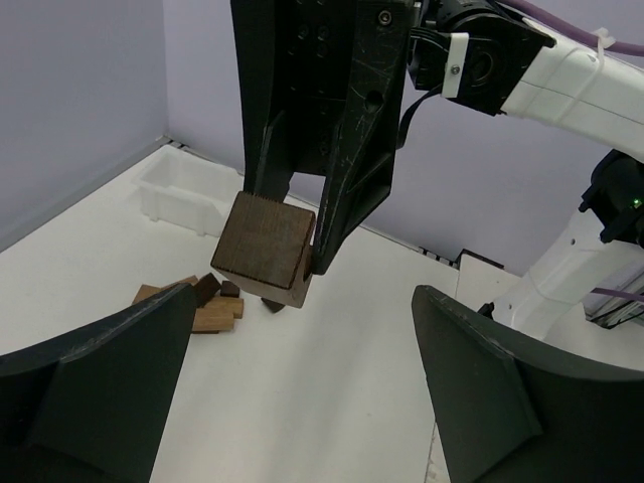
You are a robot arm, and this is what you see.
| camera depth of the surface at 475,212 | 77.8cm |
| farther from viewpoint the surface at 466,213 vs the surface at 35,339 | The surface at 466,213 |
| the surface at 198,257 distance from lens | 67.7cm |
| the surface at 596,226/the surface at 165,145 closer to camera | The surface at 596,226 |
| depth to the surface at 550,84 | 27.0cm |
